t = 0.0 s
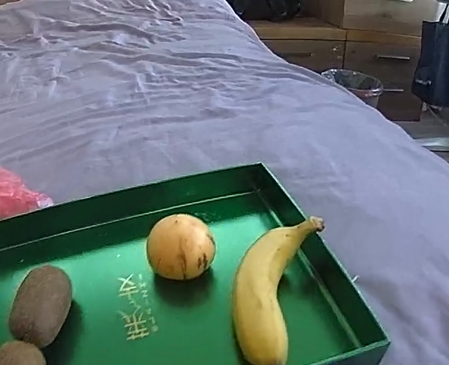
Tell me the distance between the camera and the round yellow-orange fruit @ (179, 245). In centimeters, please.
30 centimeters

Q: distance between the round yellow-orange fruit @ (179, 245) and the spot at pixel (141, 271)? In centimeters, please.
5 centimeters

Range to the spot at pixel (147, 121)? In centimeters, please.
55 centimeters

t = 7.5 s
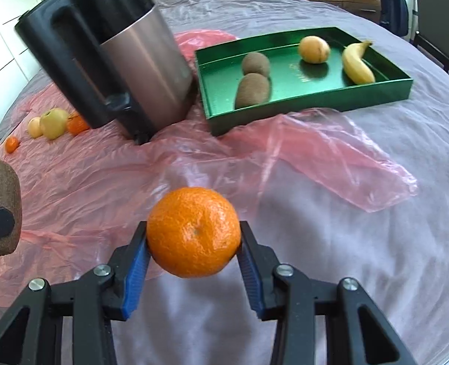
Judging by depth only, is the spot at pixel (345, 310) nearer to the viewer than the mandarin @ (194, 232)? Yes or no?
yes

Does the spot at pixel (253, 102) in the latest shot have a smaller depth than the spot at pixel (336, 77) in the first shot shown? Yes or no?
yes

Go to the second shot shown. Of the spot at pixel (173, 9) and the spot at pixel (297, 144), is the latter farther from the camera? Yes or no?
no

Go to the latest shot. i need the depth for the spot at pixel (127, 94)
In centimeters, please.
23 centimeters

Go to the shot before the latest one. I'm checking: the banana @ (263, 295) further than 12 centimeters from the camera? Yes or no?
yes

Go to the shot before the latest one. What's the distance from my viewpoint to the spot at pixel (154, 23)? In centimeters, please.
110 centimeters

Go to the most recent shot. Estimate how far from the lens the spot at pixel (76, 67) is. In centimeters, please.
15 centimeters

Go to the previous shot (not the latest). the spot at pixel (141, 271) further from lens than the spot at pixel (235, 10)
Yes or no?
no

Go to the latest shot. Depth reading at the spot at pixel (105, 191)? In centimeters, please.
23 centimeters

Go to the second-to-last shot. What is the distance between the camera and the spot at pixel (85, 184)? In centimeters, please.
42 centimeters

